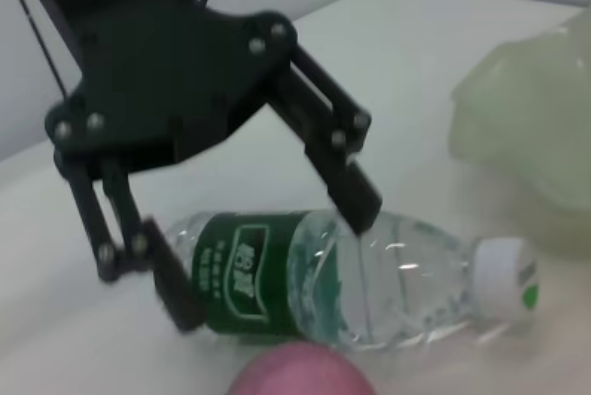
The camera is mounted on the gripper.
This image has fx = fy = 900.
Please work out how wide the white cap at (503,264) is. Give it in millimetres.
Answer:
My estimate is 26 mm.
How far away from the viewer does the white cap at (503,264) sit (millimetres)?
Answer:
That's 356 mm.
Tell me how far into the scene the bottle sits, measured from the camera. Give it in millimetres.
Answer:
Maybe 393 mm.
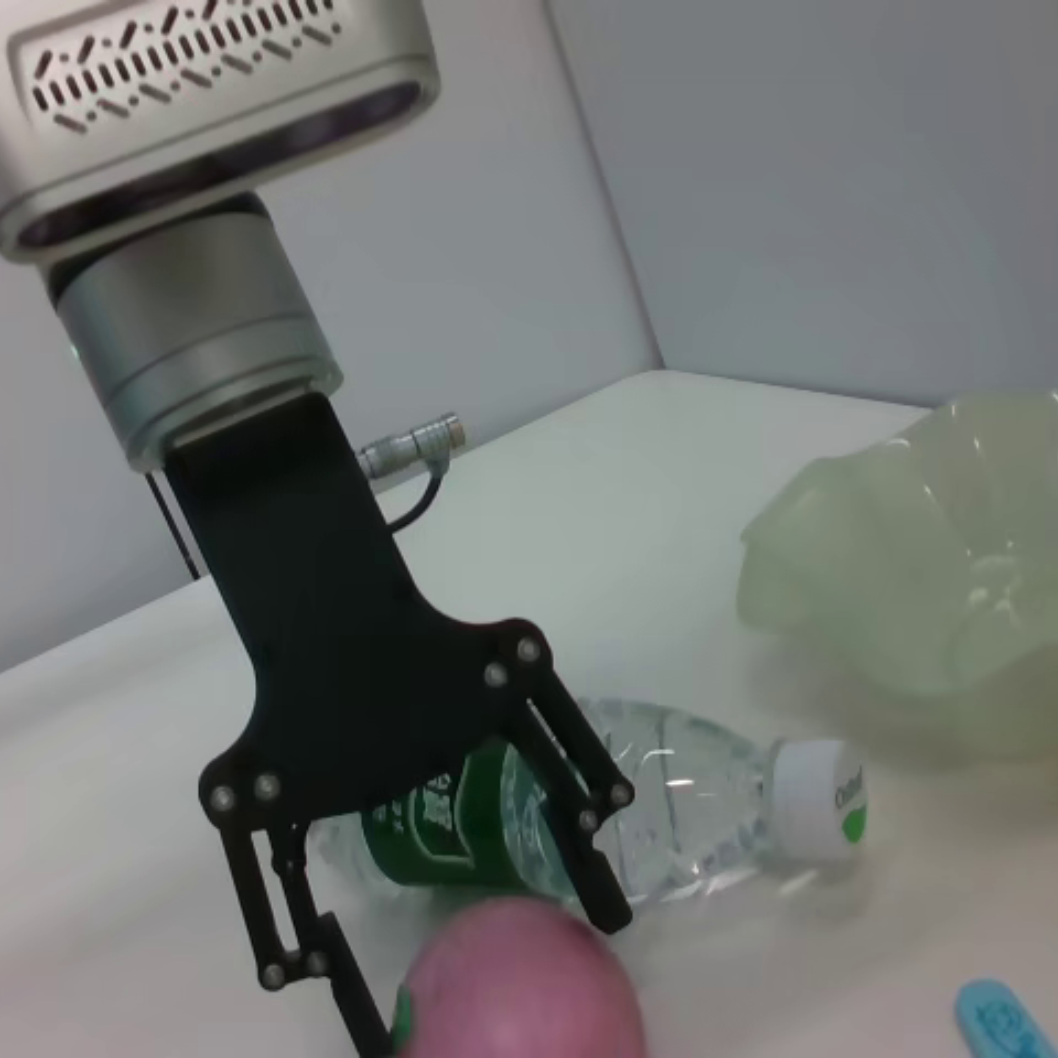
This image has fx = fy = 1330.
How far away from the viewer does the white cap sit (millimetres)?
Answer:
That's 360 mm.
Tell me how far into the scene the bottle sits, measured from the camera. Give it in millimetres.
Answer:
Maybe 378 mm.
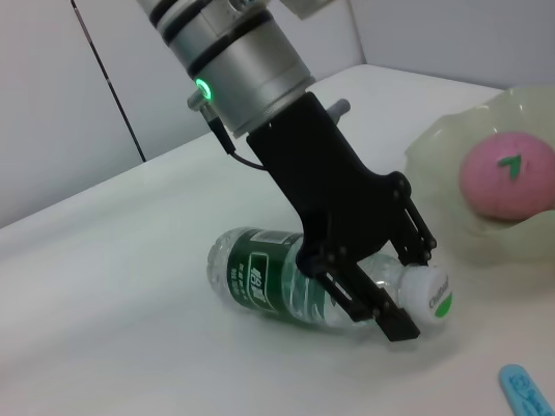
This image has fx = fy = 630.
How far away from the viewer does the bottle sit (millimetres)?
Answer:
That's 428 mm.
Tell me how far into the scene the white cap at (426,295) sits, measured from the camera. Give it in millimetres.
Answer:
Maybe 363 mm.
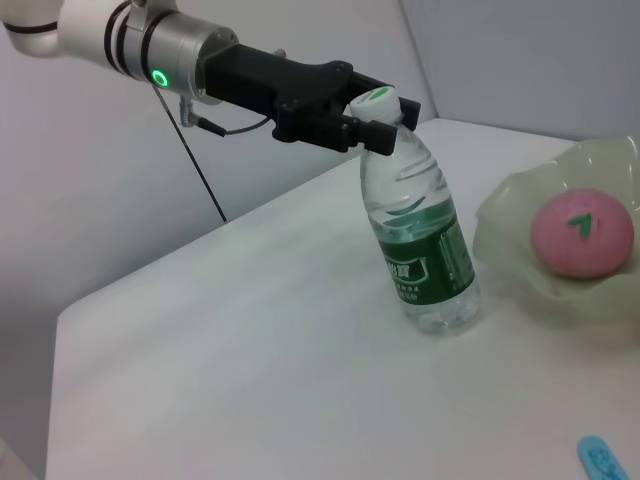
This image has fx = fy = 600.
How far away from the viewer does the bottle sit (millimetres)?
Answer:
That's 402 mm.
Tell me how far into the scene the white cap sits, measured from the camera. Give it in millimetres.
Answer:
Maybe 383 mm.
